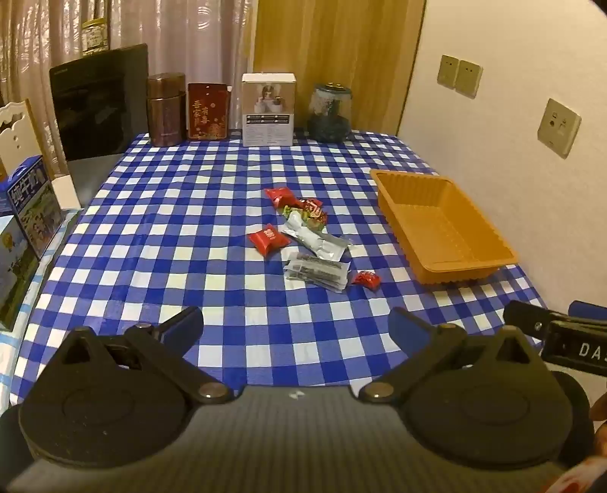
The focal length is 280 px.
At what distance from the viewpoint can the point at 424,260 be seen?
0.350 m

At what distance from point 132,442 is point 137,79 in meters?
1.080

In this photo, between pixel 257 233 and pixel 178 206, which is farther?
pixel 178 206

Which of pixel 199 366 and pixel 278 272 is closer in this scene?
pixel 199 366

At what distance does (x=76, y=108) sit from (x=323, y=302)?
1.014 metres

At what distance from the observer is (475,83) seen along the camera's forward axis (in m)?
0.511

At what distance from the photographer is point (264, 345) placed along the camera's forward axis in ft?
1.023

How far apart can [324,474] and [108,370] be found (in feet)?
0.194

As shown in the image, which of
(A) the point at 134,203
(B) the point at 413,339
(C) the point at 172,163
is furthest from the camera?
(C) the point at 172,163

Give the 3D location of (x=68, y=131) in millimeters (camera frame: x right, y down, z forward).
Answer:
(-826, -394, 726)

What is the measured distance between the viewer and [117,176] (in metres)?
0.549

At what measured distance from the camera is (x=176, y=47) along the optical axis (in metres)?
1.218

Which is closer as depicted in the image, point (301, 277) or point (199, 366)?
point (199, 366)

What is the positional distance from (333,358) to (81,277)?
0.378 m

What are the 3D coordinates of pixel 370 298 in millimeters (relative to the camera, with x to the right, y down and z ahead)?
(103, 81, 377)

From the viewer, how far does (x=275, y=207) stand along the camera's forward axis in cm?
49.7

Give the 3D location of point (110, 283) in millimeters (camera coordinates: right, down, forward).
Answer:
(-266, 64, 342)

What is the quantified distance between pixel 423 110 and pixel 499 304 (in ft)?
2.065

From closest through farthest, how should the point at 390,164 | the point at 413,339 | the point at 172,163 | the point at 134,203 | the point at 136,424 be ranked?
the point at 136,424 < the point at 413,339 < the point at 134,203 < the point at 172,163 < the point at 390,164

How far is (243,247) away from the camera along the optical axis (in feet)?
1.423

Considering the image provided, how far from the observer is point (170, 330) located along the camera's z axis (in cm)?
9.7

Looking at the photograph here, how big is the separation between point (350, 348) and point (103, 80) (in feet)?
3.318

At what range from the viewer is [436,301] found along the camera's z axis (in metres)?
0.377
